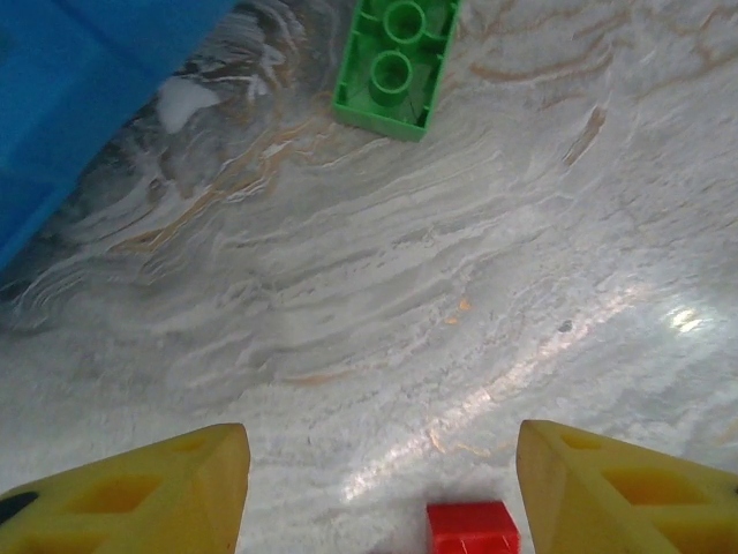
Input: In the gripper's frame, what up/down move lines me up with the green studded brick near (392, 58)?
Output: Up 0.073 m.
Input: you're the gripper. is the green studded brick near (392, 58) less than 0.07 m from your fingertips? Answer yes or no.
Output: No.
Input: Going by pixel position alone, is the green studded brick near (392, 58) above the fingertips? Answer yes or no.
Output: Yes.
